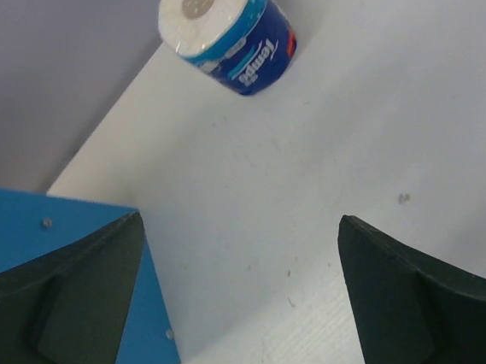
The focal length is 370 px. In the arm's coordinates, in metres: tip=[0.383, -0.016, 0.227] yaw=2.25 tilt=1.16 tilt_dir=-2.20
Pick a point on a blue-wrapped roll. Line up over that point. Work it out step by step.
Blue-wrapped roll: pixel (230, 26)
Going straight down, the gripper lands at: (367, 240)
Gap right in the picture ~ -0.084 m
Gap up in the picture ~ 0.185 m
Picture right, in the arm's axes = (cos(yaw), sin(yaw)) = (cos(2.25), sin(2.25)) = (-0.628, 0.778)
Picture up, in the arm's axes = (-sin(yaw), cos(yaw)) = (-0.778, -0.628)
Move = gap right * picture right + gap up * picture up = -0.084 * (-0.628, 0.778) + 0.185 * (-0.778, -0.628) = (-0.091, -0.182) m
New position = tip + move = (0.383, -0.016) + (-0.091, -0.182) = (0.292, -0.198) m
Distance to move = sqrt((-0.091)**2 + (-0.182)**2) = 0.203 m
Already lined up (within 0.02 m)? 0.203 >= 0.02, so no
